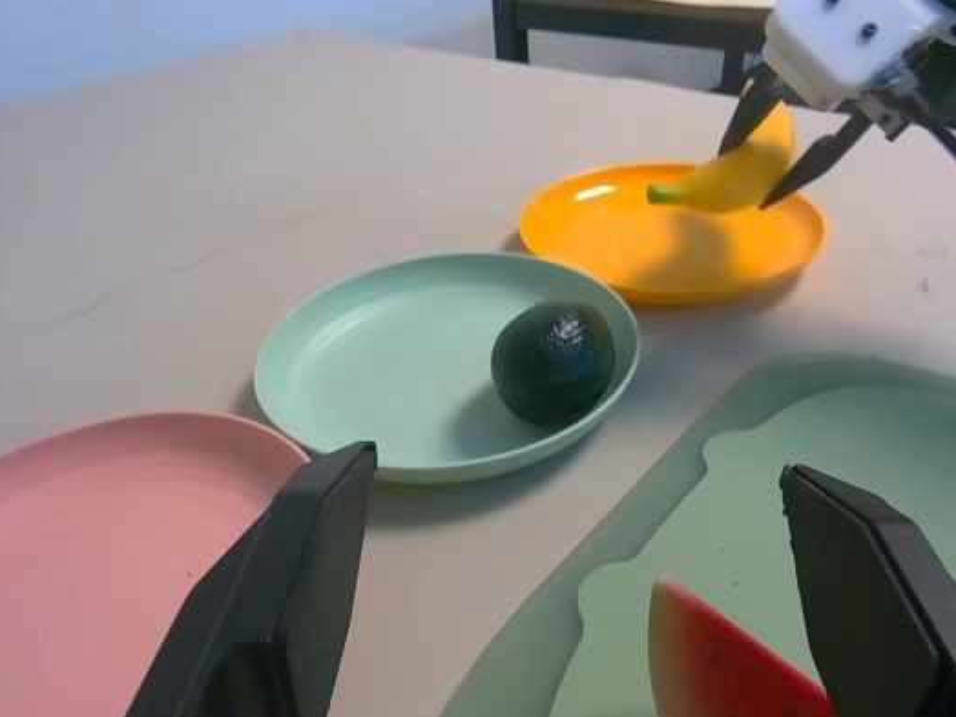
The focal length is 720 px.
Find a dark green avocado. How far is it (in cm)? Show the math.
Location: (553, 365)
Edge pixels: (491, 364), (613, 364)
Span in the image = 613 - 491 = 122 px
Physical span ≈ 5.7 cm
Distance = focal length * physical span / span in the image = 720 * 5.7 / 122 = 33.6 cm
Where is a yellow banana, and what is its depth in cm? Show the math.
Location: (732, 181)
Edge pixels: (719, 155), (752, 205)
Span in the image = sqrt((752 - 719)^2 + (205 - 155)^2) = 60 px
Physical span ≈ 3.7 cm
Distance = focal length * physical span / span in the image = 720 * 3.7 / 60 = 44.4 cm
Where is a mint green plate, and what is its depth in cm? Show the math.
Location: (380, 360)
Edge pixels: (256, 368), (633, 368)
Span in the image = 633 - 256 = 377 px
Physical span ≈ 19.4 cm
Distance = focal length * physical span / span in the image = 720 * 19.4 / 377 = 37.1 cm
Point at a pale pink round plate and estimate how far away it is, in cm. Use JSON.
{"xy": [75, 542], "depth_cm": 31.7}
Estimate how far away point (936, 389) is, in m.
0.36
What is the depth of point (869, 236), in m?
0.48
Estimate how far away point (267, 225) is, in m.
0.57
